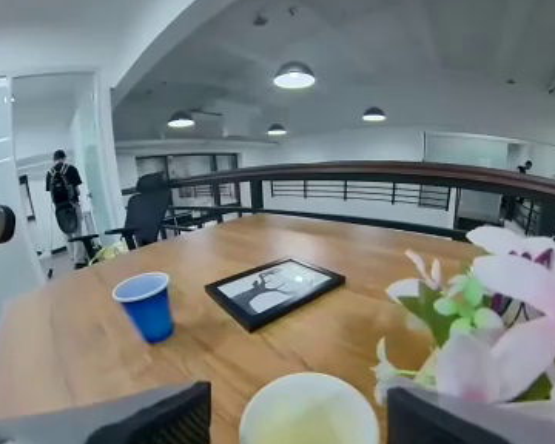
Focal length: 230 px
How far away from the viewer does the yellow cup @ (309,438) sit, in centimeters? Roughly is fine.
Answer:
That's 6 cm.
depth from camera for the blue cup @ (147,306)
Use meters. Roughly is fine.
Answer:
0.25 m from the camera.
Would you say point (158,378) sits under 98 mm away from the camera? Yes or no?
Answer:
no
